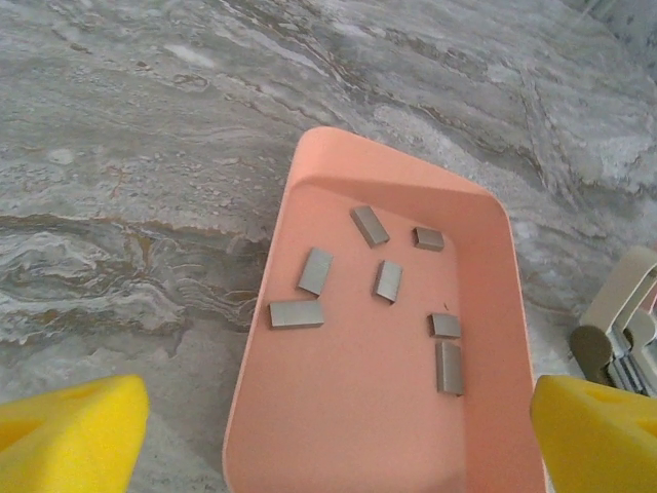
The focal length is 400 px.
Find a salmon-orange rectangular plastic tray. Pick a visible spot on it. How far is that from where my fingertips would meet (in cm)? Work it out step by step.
Where the fingertips would meet: at (339, 398), depth: about 9.3 cm
Salmon-orange rectangular plastic tray: at (339, 411), depth: about 18.9 cm
Forward = object depth - fingertip depth = 18.9 - 9.3 = 9.6 cm
Right of the fingertips: about 0.1 cm
Down from the fingertips: about 4.2 cm
Distance = sqrt(forward^2 + right^2 + down^2) = sqrt(9.6^2 + 0.1^2 + 4.2^2) = 10.5 cm
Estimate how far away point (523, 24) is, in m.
0.518
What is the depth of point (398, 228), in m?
0.259
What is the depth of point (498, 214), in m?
0.239
